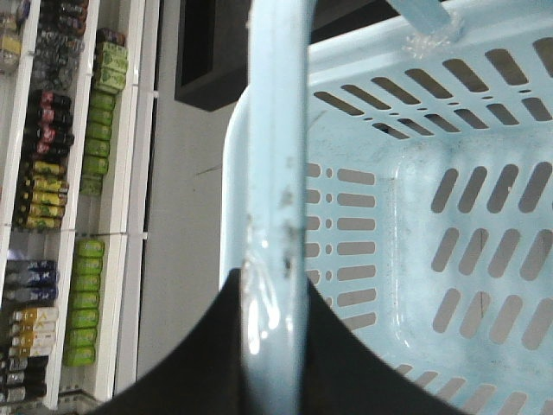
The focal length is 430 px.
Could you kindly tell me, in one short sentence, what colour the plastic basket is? The basket is light blue.
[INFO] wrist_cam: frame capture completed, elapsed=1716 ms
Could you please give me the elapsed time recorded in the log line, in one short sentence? The recorded elapsed time is 1716 ms.
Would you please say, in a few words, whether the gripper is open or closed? Closed around a bar
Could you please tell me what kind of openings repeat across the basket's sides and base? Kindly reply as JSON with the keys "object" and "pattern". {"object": "basket", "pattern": "rows of elongated slots with rounded ends"}
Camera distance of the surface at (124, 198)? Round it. 8 feet
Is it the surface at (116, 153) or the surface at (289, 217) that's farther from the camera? the surface at (116, 153)
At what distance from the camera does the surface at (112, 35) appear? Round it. 8 feet
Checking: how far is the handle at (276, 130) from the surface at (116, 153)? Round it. 8 feet
